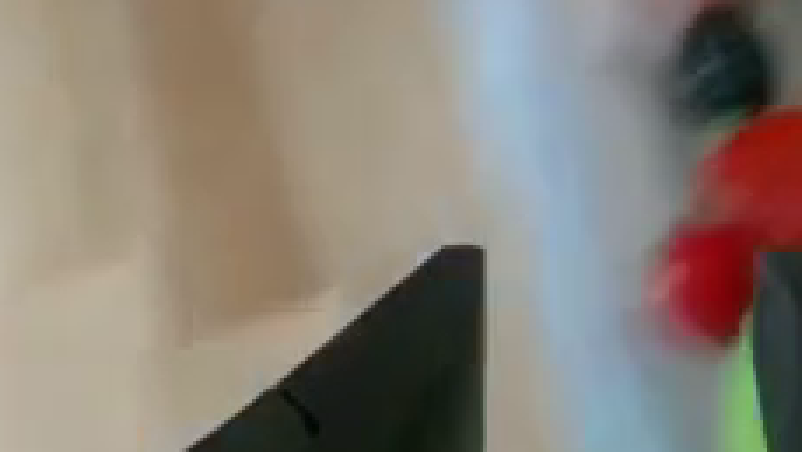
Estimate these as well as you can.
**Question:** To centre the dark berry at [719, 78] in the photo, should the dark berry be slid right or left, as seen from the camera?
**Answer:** Left.

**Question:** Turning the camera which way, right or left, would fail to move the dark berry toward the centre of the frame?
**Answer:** Left.

